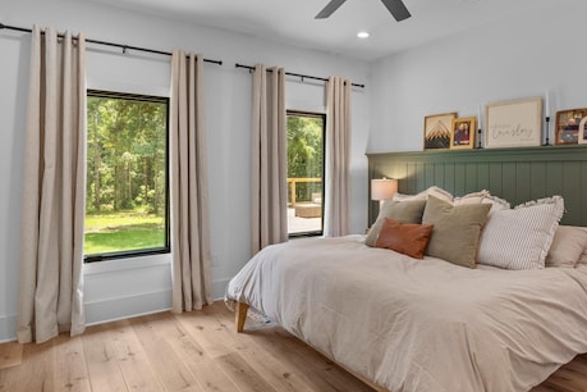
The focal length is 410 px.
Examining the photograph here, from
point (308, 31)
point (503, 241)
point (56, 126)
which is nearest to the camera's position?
point (503, 241)

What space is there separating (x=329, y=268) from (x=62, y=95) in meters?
2.53

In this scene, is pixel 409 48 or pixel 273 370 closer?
pixel 273 370

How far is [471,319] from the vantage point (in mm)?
1767

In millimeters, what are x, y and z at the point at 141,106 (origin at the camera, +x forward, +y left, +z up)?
(3937, 1391, 829)

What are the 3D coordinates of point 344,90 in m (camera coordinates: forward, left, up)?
(4.79, -0.62, 1.26)

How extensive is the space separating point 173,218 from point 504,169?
3022mm

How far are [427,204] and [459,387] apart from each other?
1756mm

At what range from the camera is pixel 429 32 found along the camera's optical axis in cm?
396

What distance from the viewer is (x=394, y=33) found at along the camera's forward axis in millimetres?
4028

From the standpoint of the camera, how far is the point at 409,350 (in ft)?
5.96

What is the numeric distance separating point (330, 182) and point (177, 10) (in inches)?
92.9

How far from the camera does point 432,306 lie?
6.12ft

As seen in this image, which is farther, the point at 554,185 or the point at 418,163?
the point at 418,163

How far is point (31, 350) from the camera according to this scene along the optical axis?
3.23 metres

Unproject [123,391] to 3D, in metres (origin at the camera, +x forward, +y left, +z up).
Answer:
(2.58, 0.98, -1.13)

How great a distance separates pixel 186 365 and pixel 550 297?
229 cm

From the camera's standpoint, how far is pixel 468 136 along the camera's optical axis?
3.82m

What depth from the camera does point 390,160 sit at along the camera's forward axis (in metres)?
4.77

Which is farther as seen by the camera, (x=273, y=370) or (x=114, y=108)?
(x=114, y=108)

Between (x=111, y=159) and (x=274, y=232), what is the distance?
1670 mm

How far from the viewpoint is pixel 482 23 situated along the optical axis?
144 inches

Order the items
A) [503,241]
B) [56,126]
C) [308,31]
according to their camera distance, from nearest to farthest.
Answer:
[503,241] < [56,126] < [308,31]
